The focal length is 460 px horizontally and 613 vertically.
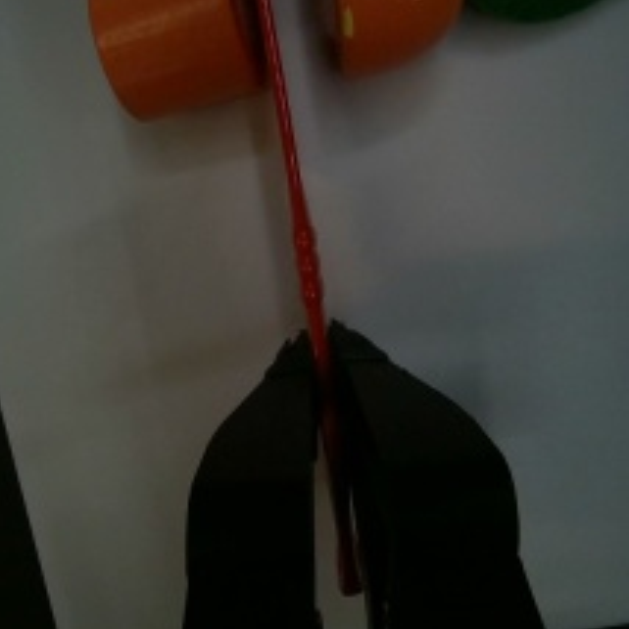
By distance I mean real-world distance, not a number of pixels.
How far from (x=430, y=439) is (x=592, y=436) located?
0.093 metres

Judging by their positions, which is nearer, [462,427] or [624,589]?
[462,427]

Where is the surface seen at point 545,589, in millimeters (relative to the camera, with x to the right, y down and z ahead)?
(75, 67, 152)

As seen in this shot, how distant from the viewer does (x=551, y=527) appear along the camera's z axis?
0.492 ft

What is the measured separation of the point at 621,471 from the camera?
5.75 inches

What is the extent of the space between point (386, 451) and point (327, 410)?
3.6 centimetres

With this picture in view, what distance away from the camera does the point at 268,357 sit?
15.3cm

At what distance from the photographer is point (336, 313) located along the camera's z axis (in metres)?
0.147

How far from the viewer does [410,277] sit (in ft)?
0.476

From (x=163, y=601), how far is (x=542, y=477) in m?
0.133

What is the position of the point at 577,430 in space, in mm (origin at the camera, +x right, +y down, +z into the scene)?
(83, 27, 146)

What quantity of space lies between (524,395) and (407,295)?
0.144 ft

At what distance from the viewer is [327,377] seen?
11.7cm

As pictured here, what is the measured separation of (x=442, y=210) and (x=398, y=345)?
3.4 centimetres

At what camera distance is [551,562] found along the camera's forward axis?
151 mm

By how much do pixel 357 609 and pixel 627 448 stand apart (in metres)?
0.095

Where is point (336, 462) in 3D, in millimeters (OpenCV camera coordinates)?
(5, 28, 116)

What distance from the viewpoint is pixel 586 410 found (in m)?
0.145

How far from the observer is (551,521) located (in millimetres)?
150
